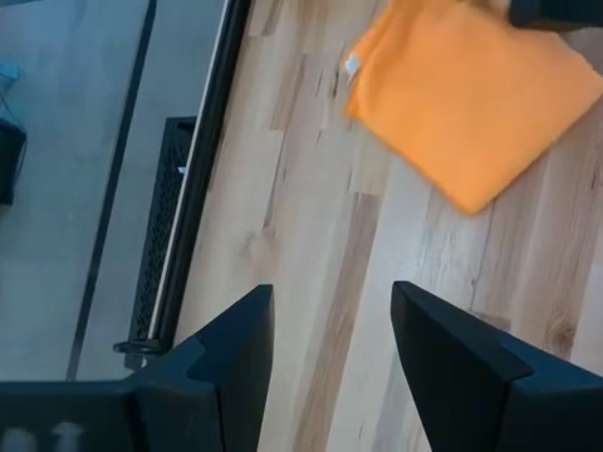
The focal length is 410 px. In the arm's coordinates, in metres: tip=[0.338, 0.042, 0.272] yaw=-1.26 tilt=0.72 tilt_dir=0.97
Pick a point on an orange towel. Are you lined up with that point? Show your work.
Orange towel: pixel (474, 88)
Where the gripper would land if it went straight down: (460, 310)
Error right in the image ~ 0.030 m
Error up in the image ~ 0.189 m
Image right, in the arm's axes = (cos(yaw), sin(yaw)) = (cos(-1.26), sin(-1.26)) = (0.306, -0.952)
Image up, in the arm's axes = (-sin(yaw), cos(yaw)) = (0.952, 0.306)
Move = error right * image right + error up * image up = 0.030 * (0.306, -0.952) + 0.189 * (0.952, 0.306) = (0.189, 0.029) m
New position = tip + move = (0.338, 0.042) + (0.189, 0.029) = (0.527, 0.071) m
Length of the move = sqrt(0.189**2 + 0.029**2) = 0.191 m
Lined up (within 0.02 m)? 0.191 >= 0.02, so no
